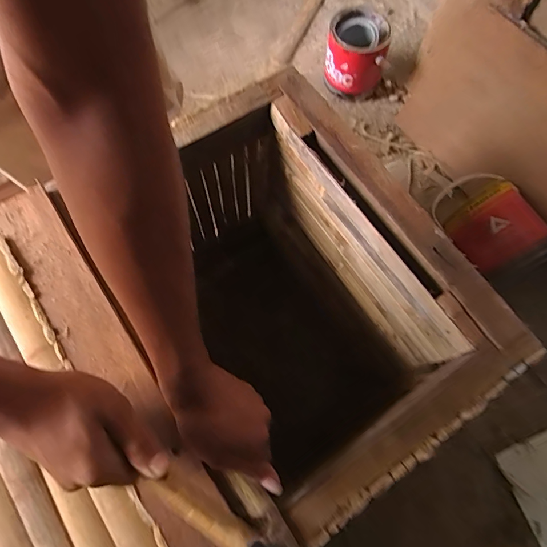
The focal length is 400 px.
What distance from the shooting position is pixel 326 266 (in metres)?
0.661

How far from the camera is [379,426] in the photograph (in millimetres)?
401

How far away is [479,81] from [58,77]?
3.091ft

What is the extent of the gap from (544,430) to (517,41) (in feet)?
2.481

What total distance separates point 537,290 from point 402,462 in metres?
0.780

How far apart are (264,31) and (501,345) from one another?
1.117 m

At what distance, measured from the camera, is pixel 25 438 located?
0.271 m

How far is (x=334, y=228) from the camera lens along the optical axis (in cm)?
54.8

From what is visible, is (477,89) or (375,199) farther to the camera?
(477,89)

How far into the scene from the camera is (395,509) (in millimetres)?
742

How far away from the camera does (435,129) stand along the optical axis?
996mm

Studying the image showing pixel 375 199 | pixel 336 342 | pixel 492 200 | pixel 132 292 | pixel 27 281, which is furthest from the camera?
pixel 336 342

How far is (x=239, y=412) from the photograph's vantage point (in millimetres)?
353

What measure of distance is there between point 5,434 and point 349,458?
11.30 inches

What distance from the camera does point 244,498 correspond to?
35.3 centimetres

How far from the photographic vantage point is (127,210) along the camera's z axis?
9.12 inches

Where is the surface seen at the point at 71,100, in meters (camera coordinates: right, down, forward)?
(-0.098, -0.084, 0.194)

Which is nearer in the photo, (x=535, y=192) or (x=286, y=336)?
(x=535, y=192)

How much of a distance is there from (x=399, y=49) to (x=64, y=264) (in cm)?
116.2

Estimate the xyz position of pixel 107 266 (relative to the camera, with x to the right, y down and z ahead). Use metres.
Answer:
(-0.109, -0.005, 0.262)

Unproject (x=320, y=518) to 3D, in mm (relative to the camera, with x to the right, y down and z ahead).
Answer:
(43, 223, 359)

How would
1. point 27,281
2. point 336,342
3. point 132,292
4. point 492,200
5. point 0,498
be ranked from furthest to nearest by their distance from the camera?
point 336,342, point 492,200, point 27,281, point 0,498, point 132,292
